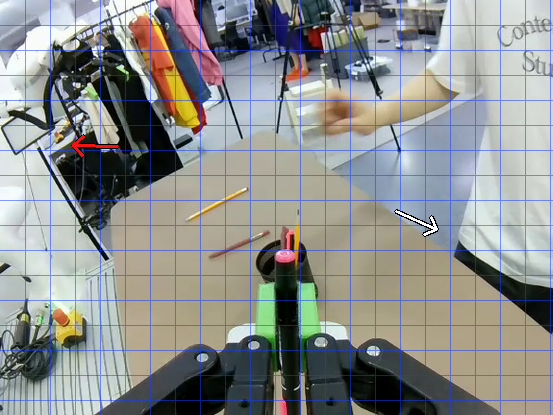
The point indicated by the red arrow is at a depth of 3.17 m.
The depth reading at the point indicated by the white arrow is 1.86 m.
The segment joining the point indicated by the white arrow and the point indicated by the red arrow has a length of 3.44 m.
